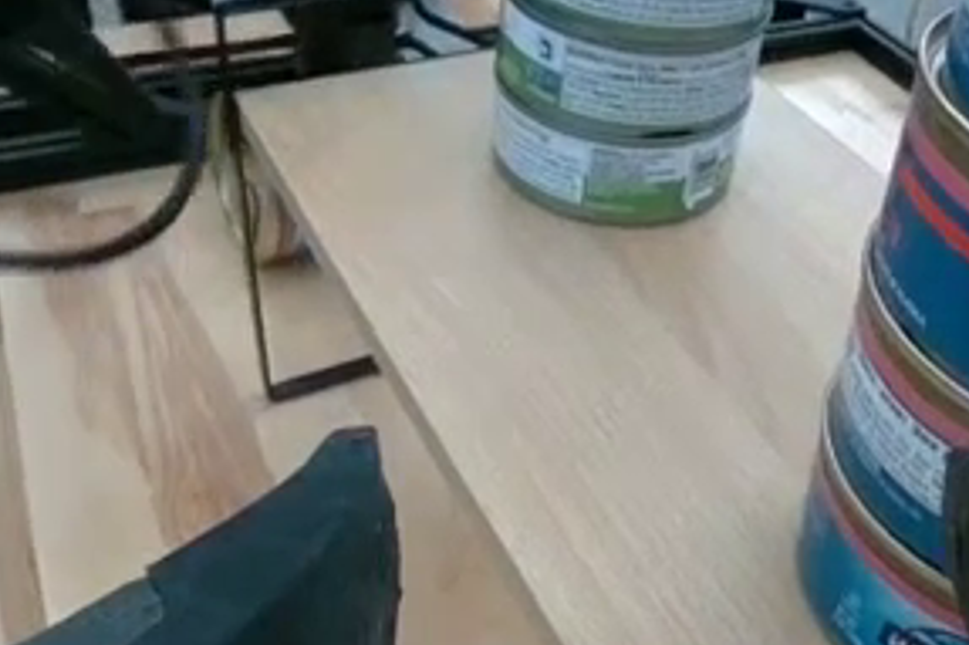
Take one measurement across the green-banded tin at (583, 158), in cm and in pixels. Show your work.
True size ≈ 7.7 cm
Edge pixels: (495, 151), (731, 171)
Apparent size = sqrt((731 - 495)^2 + (171 - 151)^2) = 237 px
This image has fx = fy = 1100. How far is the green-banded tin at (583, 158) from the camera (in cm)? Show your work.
Distance from the camera = focal length * true size / apparent size = 1100 * 7.7 / 237 = 35.7 cm
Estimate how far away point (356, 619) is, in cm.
8.7
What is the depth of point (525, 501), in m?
0.26
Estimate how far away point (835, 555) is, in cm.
22.6
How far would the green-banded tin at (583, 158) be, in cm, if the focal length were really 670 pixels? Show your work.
Distance from the camera = focal length * true size / apparent size = 670 * 7.7 / 237 = 21.8 cm
